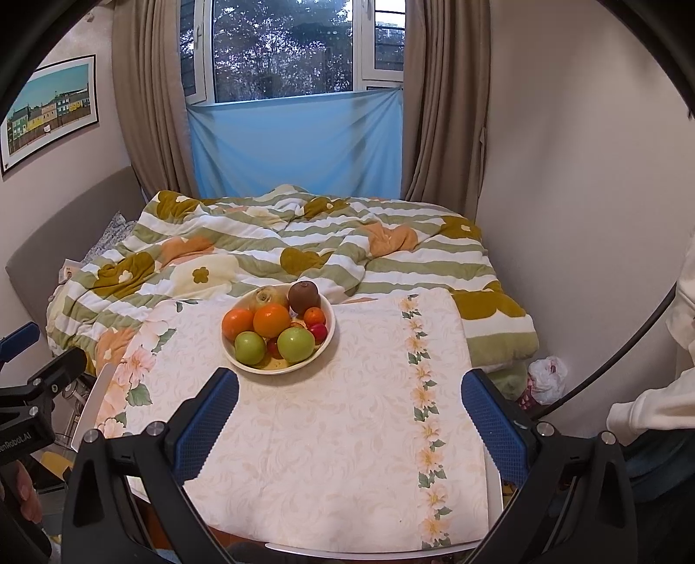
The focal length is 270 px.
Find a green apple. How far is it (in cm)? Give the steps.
Location: (249, 345)
Endpoints: (249, 331), (249, 365)
Apparent span = 365 − 331 = 34 px
True span ≈ 5.2 cm
Depth = focal length × true span / apparent span = 270 × 5.2 / 34 = 41.3 cm
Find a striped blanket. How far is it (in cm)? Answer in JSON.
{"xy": [186, 247], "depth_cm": 93.3}
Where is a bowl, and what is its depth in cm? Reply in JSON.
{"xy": [278, 368], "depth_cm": 39.8}
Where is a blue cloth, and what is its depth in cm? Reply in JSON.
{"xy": [324, 143], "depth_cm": 137.4}
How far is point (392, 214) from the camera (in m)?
1.21
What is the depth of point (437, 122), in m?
1.10
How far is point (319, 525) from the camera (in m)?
0.23
